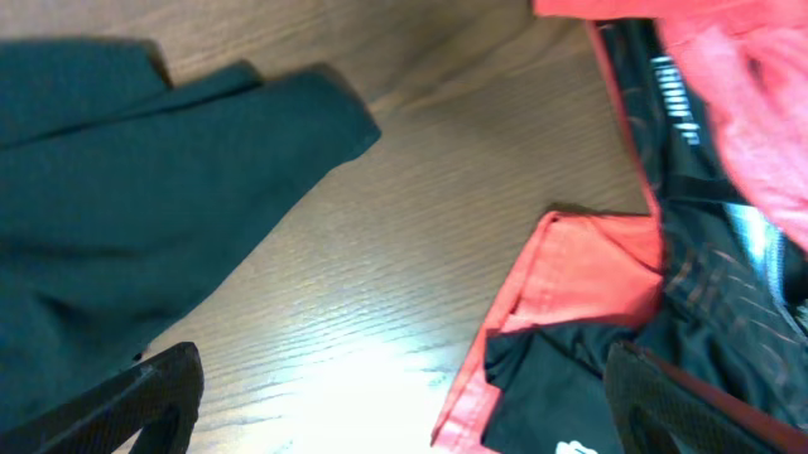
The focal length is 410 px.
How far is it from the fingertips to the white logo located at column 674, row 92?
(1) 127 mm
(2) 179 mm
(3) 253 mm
3
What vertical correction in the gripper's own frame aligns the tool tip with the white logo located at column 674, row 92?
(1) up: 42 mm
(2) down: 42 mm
1
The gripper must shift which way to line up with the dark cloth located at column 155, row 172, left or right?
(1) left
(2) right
1
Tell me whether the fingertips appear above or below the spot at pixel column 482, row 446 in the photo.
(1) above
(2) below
1
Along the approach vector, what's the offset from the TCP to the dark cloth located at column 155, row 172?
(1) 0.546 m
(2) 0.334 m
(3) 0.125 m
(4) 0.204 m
4
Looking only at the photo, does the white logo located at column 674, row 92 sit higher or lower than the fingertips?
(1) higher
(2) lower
1
